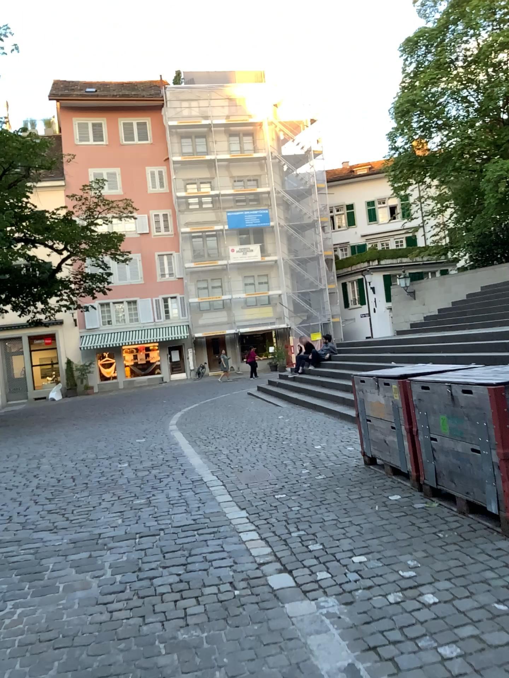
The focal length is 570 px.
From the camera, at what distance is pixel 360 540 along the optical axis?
3.69 m

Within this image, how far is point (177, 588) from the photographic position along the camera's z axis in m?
3.25

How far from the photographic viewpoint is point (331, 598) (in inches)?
116

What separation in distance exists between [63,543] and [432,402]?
2.93m

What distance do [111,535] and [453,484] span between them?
2.54 metres

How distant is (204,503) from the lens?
15.8ft

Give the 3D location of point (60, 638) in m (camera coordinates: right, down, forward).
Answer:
(-0.95, 1.51, 2.79)

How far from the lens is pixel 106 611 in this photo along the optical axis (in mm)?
3035

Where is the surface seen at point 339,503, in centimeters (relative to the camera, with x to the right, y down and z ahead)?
(68, 136, 450)

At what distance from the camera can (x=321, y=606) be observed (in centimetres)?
289

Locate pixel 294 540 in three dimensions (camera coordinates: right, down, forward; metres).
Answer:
(0.28, 1.41, 3.82)

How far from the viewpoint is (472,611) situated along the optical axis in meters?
2.66

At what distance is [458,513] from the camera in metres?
3.92

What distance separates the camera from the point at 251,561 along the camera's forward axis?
354 cm
